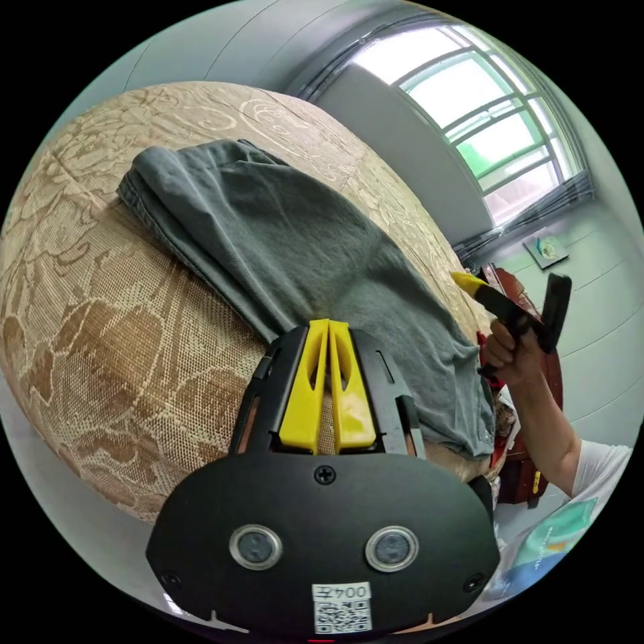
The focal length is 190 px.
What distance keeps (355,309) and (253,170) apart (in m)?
0.200

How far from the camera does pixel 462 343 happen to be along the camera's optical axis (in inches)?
18.39

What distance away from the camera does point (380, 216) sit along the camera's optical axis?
39.6 centimetres

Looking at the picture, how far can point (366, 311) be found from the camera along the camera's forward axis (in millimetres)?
226

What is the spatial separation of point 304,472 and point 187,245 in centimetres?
15.8

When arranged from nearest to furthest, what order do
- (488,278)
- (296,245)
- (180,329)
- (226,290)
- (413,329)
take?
(180,329) < (226,290) < (296,245) < (413,329) < (488,278)

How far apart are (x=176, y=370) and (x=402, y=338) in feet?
0.855

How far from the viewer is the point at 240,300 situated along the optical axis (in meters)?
0.132

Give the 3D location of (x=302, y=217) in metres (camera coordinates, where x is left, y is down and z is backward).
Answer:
(0.024, -0.123, -0.188)

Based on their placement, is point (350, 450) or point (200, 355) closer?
point (350, 450)

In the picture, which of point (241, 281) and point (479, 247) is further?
point (479, 247)

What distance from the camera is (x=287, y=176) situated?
170mm

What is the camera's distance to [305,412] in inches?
2.78

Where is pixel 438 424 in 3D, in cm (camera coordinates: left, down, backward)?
(-18.0, 15.2, -24.3)

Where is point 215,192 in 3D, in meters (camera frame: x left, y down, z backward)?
(0.107, -0.133, -0.139)

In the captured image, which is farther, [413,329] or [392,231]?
[392,231]

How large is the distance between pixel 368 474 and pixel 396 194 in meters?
0.931

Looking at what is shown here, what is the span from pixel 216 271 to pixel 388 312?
0.216 metres

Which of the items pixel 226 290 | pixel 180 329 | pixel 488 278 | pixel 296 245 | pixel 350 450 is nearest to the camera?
pixel 350 450

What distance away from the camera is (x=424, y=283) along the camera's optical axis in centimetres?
34.6

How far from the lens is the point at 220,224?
0.134 m

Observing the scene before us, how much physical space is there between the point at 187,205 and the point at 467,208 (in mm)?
2795

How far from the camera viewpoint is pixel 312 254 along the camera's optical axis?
0.189m
